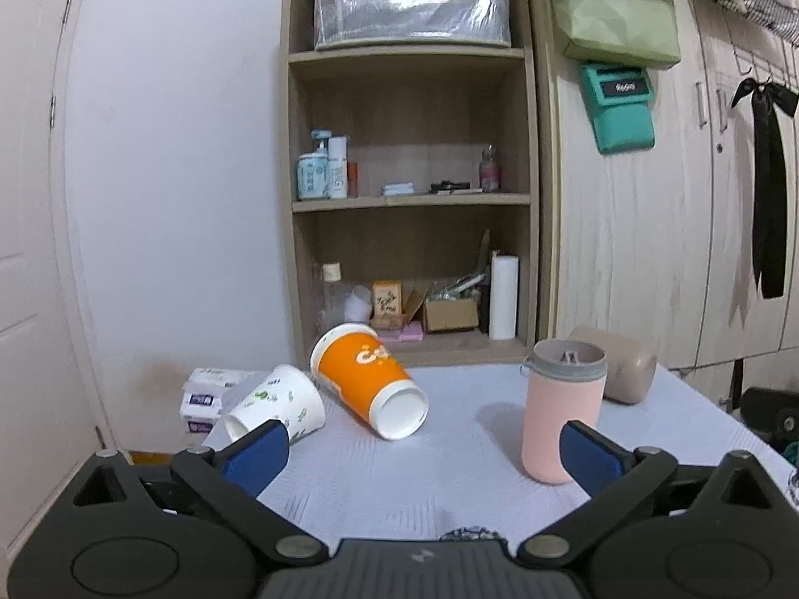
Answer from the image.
(1) Would the orange paper cup need a longer hook than the tissue pack to pull it in to the camera?
Solution: no
(2) If they were matching objects, which would take up fewer pixels in this wrist-camera shot, the tissue pack or the orange paper cup?
Solution: the tissue pack
(3) If a caption for this image read 'the orange paper cup is on the right, the tissue pack is on the left', would the caption contain an error?
Solution: no
(4) If a robot told to pick up whichever of the orange paper cup or the tissue pack is on the right grabbed the wrong one, which did it grab?
Solution: the tissue pack
